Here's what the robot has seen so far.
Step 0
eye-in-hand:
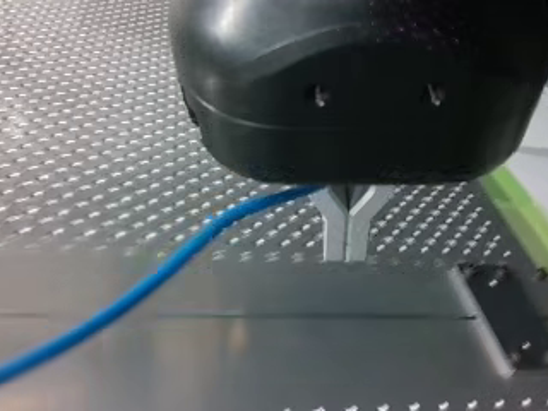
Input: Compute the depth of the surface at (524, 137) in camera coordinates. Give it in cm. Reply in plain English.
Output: Approximately 64.6 centimeters.
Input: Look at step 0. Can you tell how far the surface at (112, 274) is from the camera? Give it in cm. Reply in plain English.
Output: Roughly 34.3 centimeters.
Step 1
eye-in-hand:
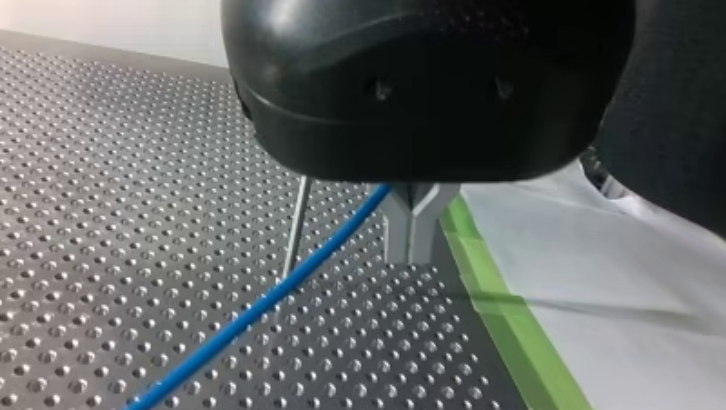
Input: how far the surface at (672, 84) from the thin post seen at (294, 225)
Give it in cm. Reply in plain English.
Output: They're about 59.9 centimeters apart.
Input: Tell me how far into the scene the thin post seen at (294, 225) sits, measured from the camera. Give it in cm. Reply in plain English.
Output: It's about 38.8 centimeters away.
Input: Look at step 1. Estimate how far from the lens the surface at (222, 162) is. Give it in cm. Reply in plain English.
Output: Maybe 55.0 centimeters.
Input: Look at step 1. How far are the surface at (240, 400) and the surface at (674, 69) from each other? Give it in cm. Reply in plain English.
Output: They're about 70.0 centimeters apart.
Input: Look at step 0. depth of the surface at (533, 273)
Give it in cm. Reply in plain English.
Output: Looks like 42.5 centimeters.
